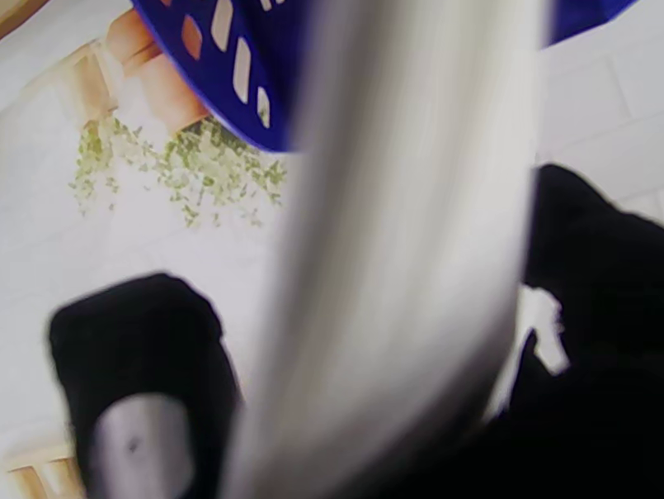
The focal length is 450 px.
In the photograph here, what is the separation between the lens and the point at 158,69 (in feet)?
1.33

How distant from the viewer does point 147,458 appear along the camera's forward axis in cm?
5.7

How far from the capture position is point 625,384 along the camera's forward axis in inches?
2.04

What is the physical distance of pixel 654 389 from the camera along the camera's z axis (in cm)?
5.0

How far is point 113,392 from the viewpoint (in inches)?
2.36

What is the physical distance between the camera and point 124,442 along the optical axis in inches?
2.27

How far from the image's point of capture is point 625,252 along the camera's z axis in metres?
0.07

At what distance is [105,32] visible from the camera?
1.363 feet

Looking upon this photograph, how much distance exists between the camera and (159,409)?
0.193ft
